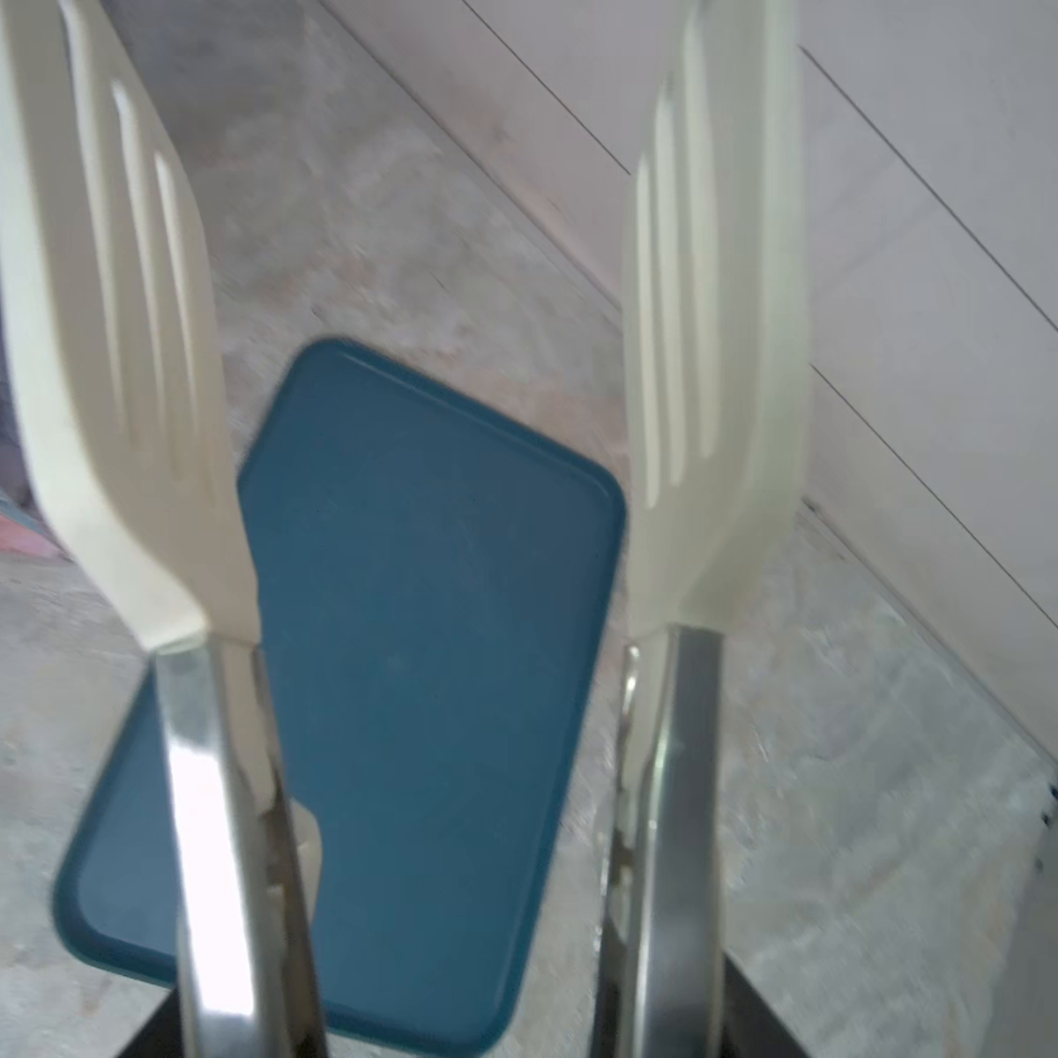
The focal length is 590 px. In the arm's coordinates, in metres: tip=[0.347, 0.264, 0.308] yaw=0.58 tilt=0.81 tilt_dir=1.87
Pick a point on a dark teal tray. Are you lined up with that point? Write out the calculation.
Dark teal tray: at (435, 531)
Spot straight below the gripper: (307, 805)
Error right in the picture ≈ 0.074 m
Error up in the picture ≈ 0.166 m
Picture right, in the arm's axes = (cos(yaw), sin(yaw)) = (cos(0.58), sin(0.58)) = (0.836, 0.548)
Picture up, in the arm's axes = (-sin(yaw), cos(yaw)) = (-0.548, 0.836)
Move = error right × picture right + error up × picture up = 0.074 × (0.836, 0.548) + 0.166 × (-0.548, 0.836) = (-0.029, 0.179) m
New position = tip + move = (0.347, 0.264) + (-0.029, 0.179) = (0.318, 0.443) m
Length of the move = √((-0.029)² + 0.179²) = 0.181 m
Lined up (within 0.02 m)? 0.181 ≥ 0.02, so no
